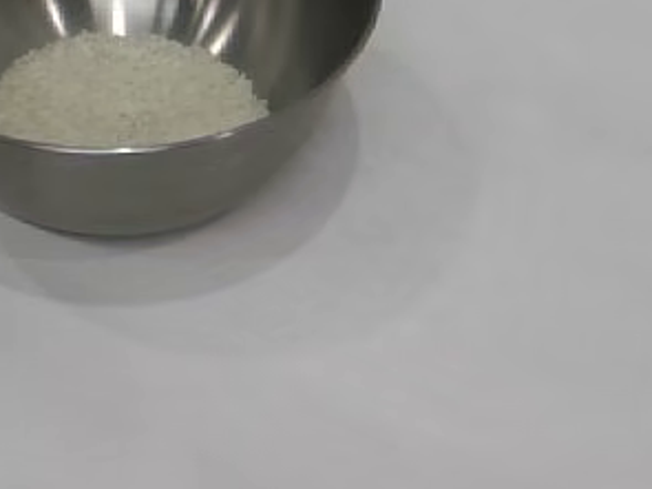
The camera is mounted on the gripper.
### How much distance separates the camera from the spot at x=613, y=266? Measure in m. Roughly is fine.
0.40

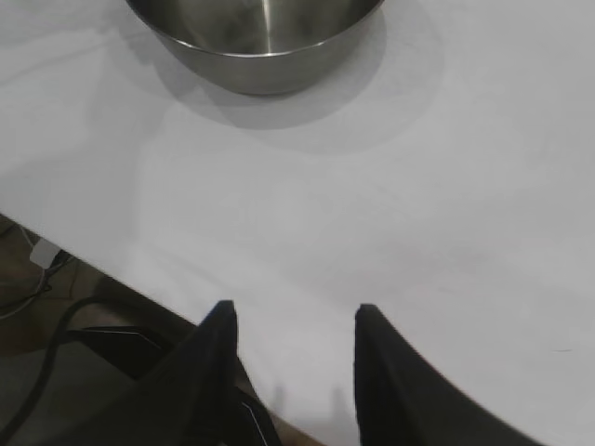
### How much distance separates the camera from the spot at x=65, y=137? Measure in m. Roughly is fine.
0.32

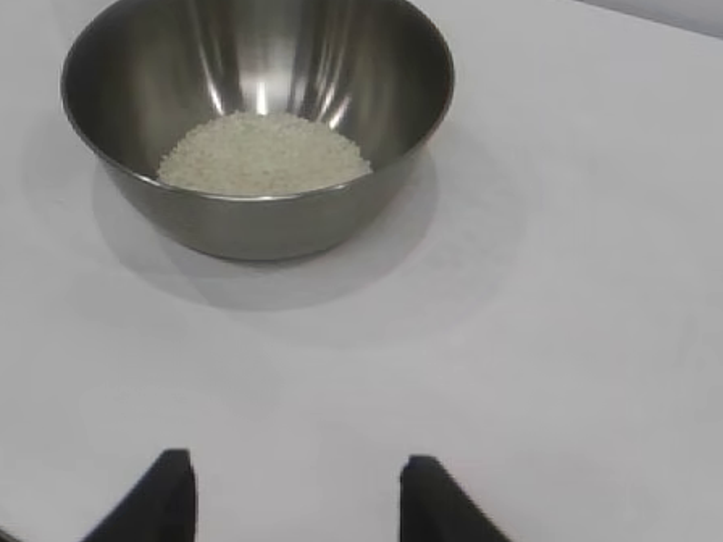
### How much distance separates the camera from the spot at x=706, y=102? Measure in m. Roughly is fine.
0.49

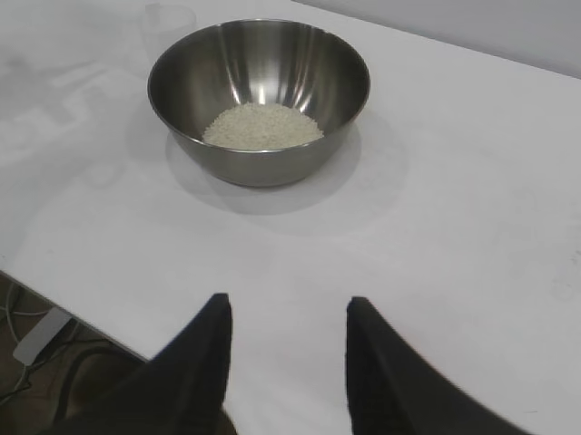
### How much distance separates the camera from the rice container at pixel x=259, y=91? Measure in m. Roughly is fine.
0.44

